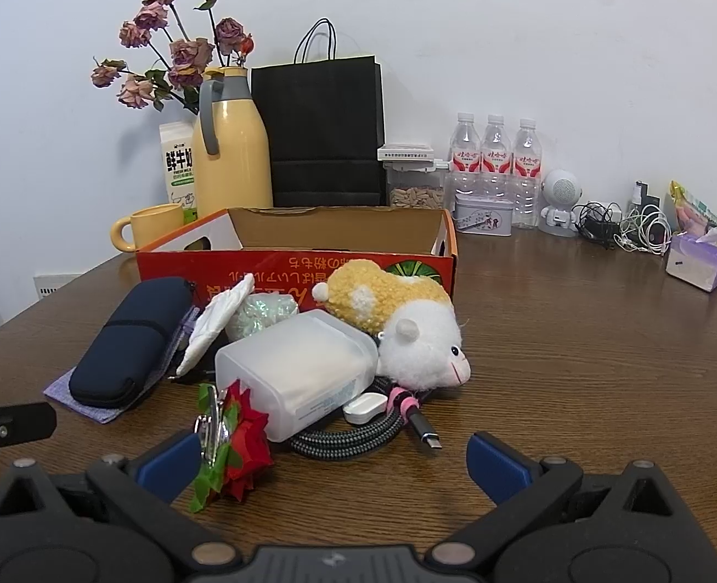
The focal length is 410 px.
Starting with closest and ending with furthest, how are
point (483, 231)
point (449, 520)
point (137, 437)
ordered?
point (449, 520)
point (137, 437)
point (483, 231)

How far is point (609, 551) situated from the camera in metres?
0.046

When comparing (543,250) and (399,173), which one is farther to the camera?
(399,173)

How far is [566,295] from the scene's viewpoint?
0.460m

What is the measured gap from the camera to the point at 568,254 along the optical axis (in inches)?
24.69

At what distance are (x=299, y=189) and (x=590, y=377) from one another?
2.063 ft

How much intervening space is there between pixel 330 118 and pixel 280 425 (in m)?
0.648

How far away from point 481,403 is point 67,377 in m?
0.342

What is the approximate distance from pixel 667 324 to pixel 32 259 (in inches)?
66.63

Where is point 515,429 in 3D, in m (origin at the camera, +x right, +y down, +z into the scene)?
(0.105, 0.088, 0.244)

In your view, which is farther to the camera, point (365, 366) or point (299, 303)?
point (299, 303)

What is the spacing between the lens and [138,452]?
0.719ft

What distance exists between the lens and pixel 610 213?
2.299ft

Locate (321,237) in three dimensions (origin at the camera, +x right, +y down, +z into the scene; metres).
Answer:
(-0.053, -0.079, 0.594)

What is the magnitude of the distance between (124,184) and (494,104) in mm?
932

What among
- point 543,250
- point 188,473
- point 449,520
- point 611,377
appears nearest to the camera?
point 188,473

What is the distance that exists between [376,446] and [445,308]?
112 millimetres

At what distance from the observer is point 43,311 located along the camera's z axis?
0.443 meters

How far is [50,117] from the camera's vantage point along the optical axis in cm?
90.7

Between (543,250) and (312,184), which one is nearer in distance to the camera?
(543,250)

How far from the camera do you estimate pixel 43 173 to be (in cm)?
98.1

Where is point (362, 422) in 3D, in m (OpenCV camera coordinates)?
(0.003, 0.079, 0.238)

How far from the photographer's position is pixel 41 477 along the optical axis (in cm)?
6.0
